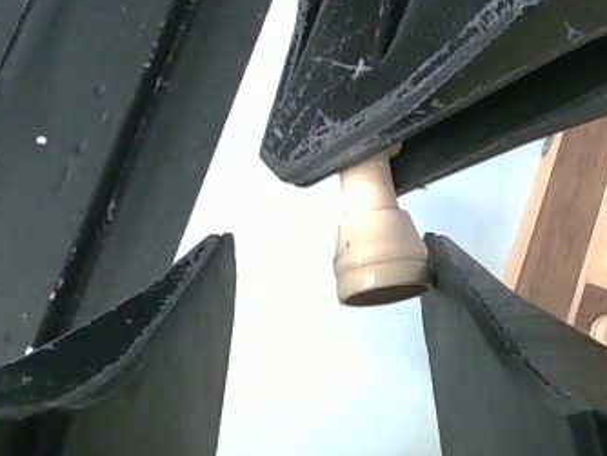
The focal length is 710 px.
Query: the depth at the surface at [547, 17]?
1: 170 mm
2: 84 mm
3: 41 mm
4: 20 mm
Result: 2: 84 mm
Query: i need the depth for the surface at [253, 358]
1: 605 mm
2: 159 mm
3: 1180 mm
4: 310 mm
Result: 4: 310 mm
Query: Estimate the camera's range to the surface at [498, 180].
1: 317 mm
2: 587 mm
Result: 1: 317 mm
